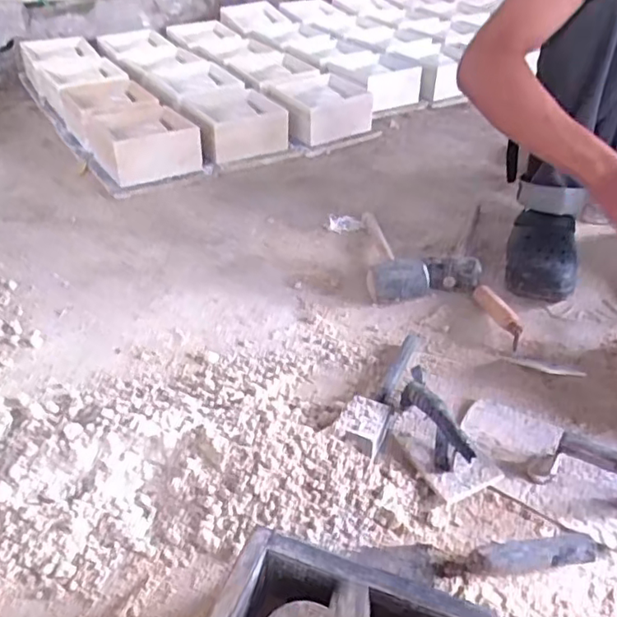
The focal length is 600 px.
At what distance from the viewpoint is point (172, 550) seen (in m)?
0.65

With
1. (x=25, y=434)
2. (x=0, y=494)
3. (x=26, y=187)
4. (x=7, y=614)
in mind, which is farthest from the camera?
(x=26, y=187)

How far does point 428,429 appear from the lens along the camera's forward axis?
77.5 cm

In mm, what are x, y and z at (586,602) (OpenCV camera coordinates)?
(289, 305, 617)

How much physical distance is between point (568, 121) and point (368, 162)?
27.45 inches

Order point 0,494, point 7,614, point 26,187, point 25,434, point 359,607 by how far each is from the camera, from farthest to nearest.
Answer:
point 26,187 > point 25,434 > point 0,494 > point 7,614 > point 359,607

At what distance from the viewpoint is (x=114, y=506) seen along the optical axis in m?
0.67

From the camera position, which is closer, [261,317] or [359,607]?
[359,607]

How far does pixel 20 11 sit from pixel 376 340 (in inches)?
59.45

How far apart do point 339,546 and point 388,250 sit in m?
0.60

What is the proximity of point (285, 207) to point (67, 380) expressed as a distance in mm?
573

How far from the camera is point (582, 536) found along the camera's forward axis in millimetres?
631

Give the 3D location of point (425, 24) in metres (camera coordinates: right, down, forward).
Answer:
(0.391, -0.948, 1.984)

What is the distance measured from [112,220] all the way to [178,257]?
189mm

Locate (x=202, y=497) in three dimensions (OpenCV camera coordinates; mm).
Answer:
(-120, 214, 676)

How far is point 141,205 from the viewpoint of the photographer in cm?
123.9

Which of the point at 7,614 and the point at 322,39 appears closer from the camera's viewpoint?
the point at 7,614

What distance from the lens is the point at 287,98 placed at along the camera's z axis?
4.661 ft

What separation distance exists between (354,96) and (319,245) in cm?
50.7

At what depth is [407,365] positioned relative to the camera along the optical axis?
0.91 meters

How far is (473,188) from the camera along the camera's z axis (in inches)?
53.55

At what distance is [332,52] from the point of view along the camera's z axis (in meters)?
1.73

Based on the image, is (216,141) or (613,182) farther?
(216,141)
